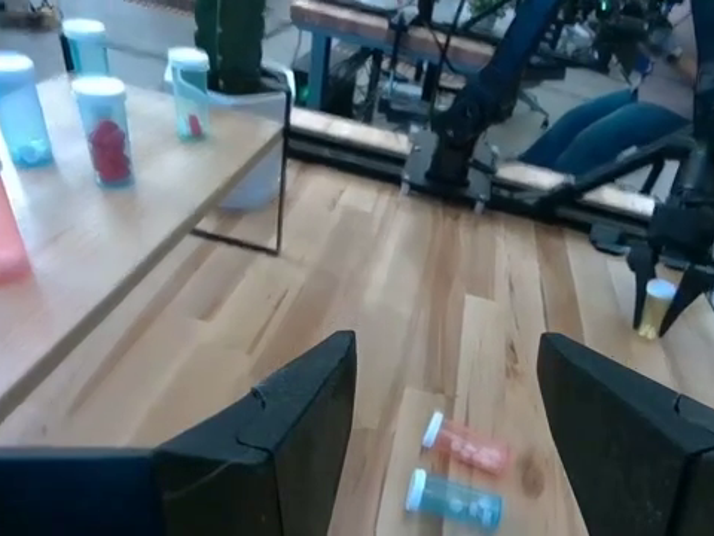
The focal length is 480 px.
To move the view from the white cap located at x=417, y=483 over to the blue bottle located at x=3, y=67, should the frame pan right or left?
Left
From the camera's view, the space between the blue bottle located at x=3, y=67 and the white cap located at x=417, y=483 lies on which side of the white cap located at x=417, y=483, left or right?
Left
